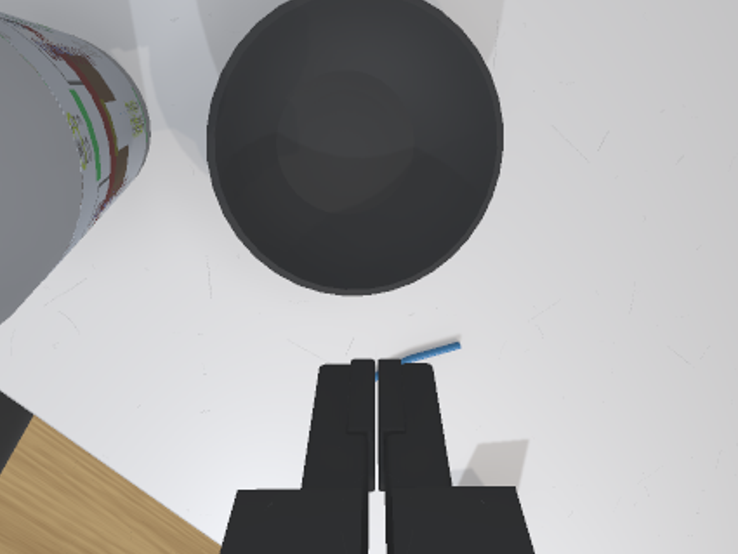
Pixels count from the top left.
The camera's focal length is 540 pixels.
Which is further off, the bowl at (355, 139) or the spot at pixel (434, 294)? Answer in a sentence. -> The spot at pixel (434, 294) is the farther one.
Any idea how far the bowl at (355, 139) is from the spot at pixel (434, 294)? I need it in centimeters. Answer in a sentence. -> The distance is about 9.4 cm.
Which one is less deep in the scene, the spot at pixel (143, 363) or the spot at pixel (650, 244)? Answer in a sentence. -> That would be the spot at pixel (143, 363).
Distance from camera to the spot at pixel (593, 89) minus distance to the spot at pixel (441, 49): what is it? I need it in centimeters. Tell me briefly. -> 5.2 cm farther.
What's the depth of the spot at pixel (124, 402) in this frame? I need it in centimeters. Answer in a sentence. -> It's 26.7 cm away.
